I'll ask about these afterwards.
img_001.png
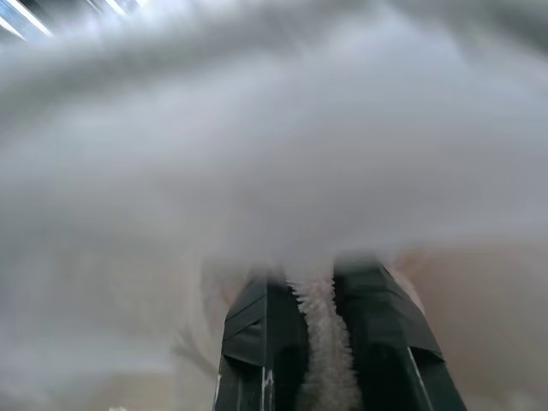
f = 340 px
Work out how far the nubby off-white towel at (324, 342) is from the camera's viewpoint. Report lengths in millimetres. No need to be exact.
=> ~62 millimeters
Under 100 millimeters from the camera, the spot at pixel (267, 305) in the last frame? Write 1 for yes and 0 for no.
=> 1
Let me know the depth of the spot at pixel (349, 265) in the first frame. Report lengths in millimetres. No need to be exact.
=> ~70 millimeters
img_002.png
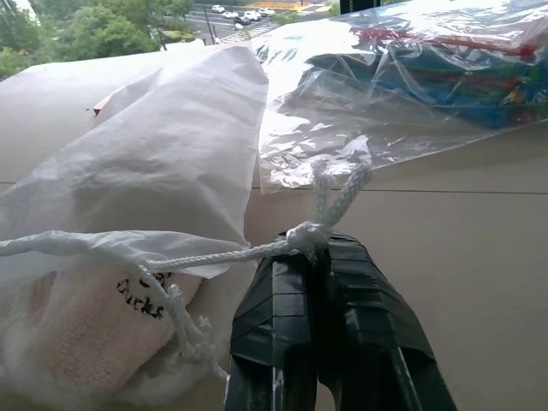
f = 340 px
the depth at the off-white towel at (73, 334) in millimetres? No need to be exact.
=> ~137 millimeters
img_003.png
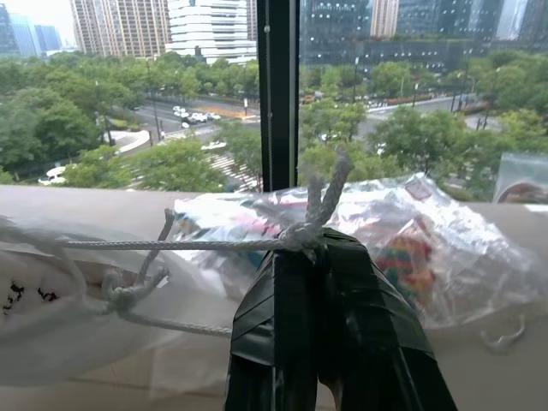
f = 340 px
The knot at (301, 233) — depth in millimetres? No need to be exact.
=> ~83 millimeters
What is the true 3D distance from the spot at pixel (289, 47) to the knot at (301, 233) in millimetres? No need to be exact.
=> ~708 millimeters
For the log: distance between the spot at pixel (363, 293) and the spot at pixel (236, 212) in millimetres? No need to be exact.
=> ~354 millimeters
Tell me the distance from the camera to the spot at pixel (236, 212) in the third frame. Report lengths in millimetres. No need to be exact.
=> ~414 millimeters
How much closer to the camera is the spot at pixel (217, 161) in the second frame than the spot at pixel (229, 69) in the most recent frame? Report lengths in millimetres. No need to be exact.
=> 643 millimeters
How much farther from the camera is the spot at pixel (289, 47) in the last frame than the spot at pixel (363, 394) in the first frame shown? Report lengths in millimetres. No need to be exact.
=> 646 millimeters
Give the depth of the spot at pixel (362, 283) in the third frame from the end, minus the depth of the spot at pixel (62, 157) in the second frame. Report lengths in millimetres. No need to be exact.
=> -108 millimeters
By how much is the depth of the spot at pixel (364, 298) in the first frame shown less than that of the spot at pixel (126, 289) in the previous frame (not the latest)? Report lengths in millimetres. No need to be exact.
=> 84 millimeters
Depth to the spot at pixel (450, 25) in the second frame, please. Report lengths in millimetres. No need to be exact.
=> ~281 millimeters
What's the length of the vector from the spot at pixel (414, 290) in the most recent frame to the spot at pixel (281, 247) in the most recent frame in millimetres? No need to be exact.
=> ~284 millimeters
